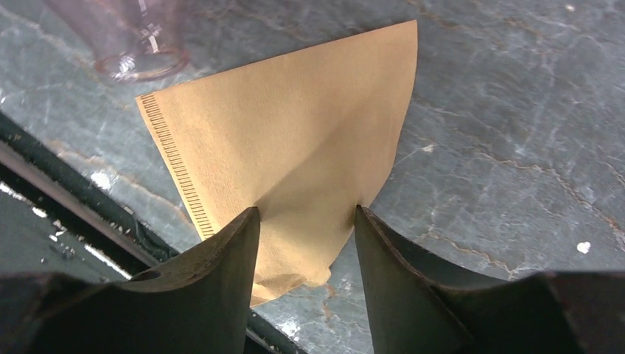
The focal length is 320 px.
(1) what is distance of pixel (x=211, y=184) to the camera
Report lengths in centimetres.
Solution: 14 centimetres from the camera.
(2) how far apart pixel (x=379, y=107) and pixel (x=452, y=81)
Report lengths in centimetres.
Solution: Approximately 3 centimetres.
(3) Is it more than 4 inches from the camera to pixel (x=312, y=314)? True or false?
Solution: true
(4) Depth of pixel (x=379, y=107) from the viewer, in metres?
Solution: Looks like 0.13 metres.
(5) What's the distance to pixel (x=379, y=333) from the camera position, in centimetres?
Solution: About 10 centimetres.
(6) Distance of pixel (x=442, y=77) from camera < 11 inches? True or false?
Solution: true
